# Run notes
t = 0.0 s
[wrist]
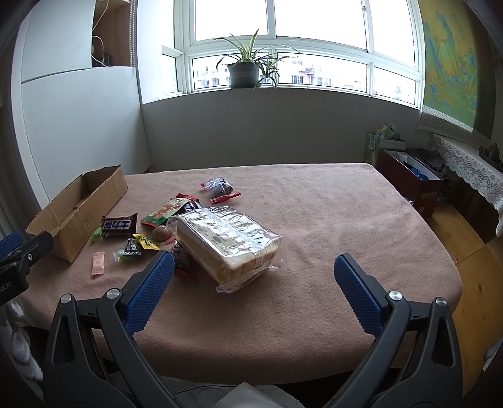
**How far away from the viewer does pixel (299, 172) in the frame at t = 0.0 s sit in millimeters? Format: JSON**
{"value_mm": 424}

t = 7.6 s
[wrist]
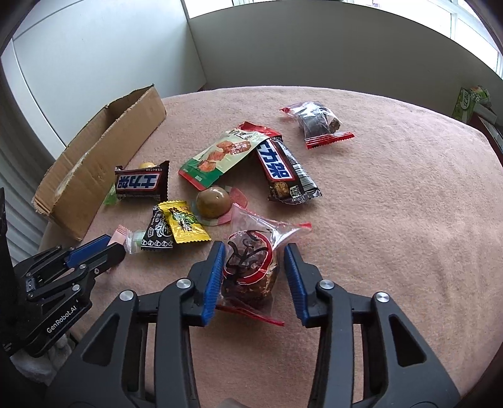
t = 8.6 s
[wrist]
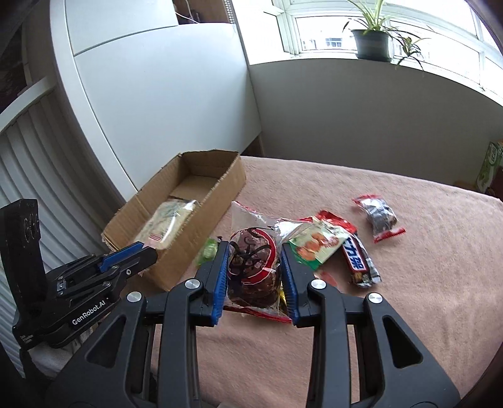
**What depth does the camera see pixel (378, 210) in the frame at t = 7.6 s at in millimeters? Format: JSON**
{"value_mm": 131}

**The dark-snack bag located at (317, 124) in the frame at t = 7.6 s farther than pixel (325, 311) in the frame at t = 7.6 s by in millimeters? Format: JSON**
{"value_mm": 109}

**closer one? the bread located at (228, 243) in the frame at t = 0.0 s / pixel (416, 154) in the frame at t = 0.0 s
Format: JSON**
{"value": "bread located at (228, 243) in the frame at t = 0.0 s"}

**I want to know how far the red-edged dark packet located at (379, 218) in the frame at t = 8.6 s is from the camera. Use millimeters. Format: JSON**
{"value_mm": 215}

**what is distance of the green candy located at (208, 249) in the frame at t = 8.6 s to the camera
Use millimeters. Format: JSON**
{"value_mm": 263}

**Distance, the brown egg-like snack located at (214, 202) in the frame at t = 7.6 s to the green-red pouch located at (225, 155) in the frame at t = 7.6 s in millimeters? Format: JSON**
{"value_mm": 46}

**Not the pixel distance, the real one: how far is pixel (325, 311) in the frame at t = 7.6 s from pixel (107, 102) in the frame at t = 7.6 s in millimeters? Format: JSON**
{"value_mm": 544}

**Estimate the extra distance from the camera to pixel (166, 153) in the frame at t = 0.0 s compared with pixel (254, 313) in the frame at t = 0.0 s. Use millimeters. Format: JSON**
{"value_mm": 697}

